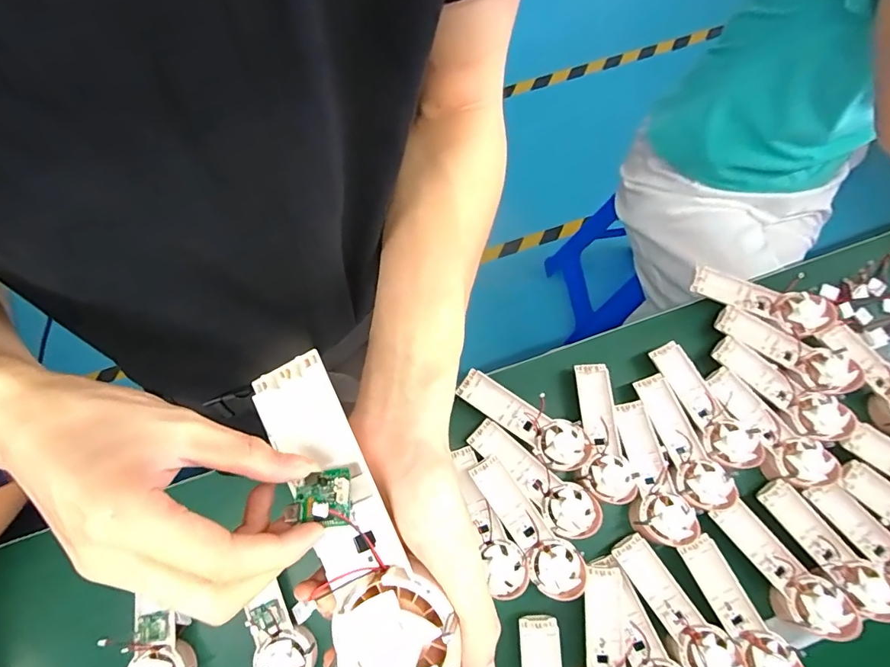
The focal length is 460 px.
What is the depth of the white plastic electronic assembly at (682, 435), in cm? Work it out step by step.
Edge pixels: (635, 382), (722, 508)
Physical span ~ 19.0 cm
Span in pixels = sqrt((722 - 635)**2 + (508 - 382)**2) = 153 px
Distance from the camera = focal length * physical span / span in pixels = 460 * 19.0 / 153 = 57.1 cm
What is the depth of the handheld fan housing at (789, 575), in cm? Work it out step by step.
Edge pixels: (710, 511), (853, 639)
Physical span ~ 22.5 cm
Span in pixels = sqrt((853 - 710)**2 + (639 - 511)**2) = 192 px
Distance from the camera = focal length * physical span / span in pixels = 460 * 22.5 / 192 = 53.9 cm
